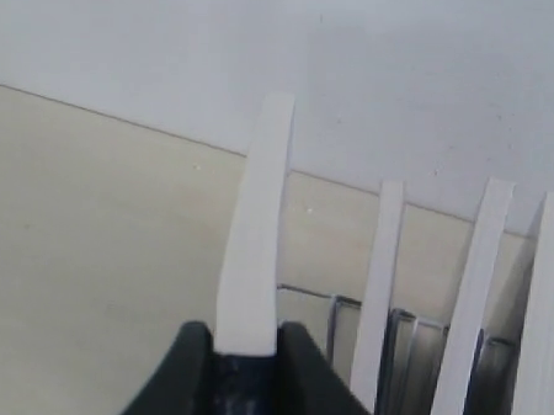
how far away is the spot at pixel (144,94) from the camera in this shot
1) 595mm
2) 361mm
1

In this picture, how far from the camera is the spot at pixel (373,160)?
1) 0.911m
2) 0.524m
2

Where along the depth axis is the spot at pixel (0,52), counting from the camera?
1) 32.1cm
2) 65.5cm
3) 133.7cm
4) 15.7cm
2

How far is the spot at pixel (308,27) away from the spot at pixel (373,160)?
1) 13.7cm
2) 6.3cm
1

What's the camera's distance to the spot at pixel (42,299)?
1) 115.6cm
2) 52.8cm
2

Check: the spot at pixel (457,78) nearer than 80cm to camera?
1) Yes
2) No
1

